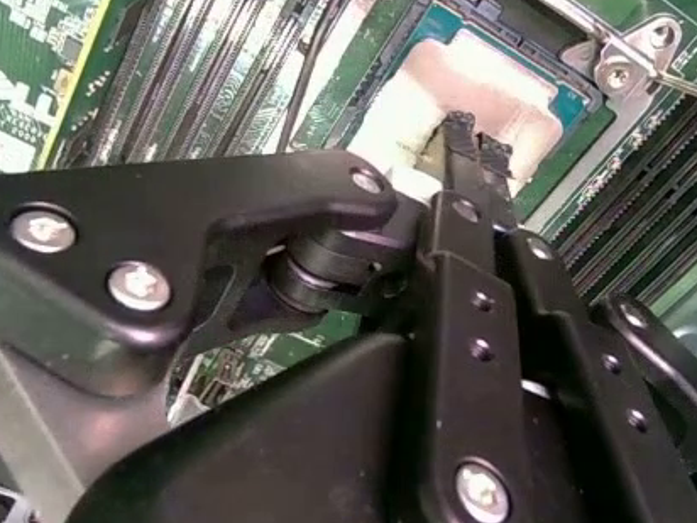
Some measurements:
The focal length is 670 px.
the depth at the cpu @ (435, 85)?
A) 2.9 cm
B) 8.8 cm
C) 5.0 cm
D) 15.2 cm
D) 15.2 cm
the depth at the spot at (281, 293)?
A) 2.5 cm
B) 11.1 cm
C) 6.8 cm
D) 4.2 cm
B) 11.1 cm
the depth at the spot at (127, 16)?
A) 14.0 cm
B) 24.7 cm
A) 14.0 cm
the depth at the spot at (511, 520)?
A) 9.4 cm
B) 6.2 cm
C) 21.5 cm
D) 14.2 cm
B) 6.2 cm
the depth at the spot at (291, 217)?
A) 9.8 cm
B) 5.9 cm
A) 9.8 cm
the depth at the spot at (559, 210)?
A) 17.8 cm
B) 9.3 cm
A) 17.8 cm
